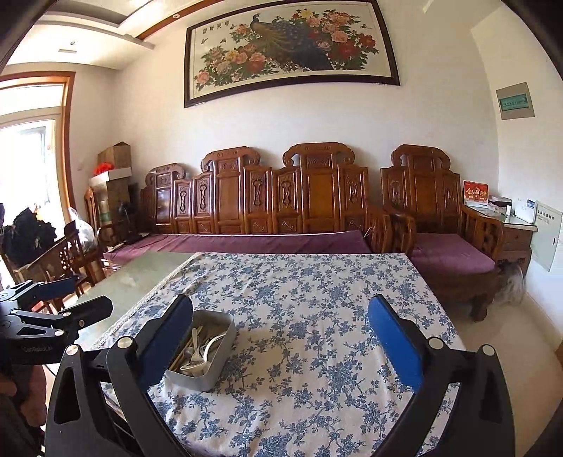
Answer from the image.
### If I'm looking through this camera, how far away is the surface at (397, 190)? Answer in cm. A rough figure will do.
Depth: 139 centimetres.

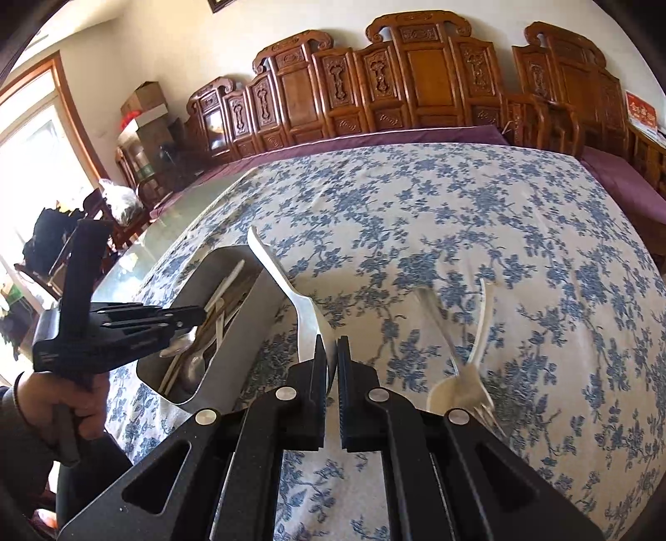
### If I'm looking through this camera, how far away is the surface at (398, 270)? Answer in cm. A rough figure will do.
Depth: 29 centimetres.

